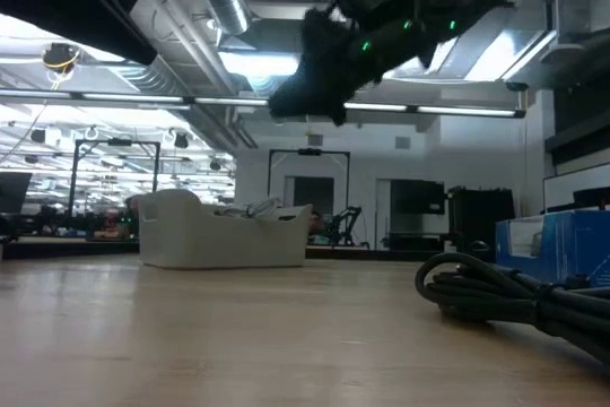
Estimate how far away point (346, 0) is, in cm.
48.3
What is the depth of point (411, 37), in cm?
45.2
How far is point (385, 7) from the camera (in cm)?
46.8
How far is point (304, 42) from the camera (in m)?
0.50
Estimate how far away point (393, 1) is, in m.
0.47
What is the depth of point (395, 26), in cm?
45.0
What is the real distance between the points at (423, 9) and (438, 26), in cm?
2.8
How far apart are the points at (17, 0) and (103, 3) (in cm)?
3.9
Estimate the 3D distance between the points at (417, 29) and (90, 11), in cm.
35.7
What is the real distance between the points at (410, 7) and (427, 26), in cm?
3.4
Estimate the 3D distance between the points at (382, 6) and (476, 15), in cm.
11.8
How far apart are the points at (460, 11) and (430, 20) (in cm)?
3.4
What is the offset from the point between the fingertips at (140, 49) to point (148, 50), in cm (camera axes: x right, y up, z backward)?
0.2, 0.2, -0.5
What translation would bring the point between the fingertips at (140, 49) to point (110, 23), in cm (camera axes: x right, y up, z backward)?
-0.9, 0.8, 1.4
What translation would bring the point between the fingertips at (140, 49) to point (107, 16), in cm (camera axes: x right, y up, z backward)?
-0.9, 1.1, 1.6
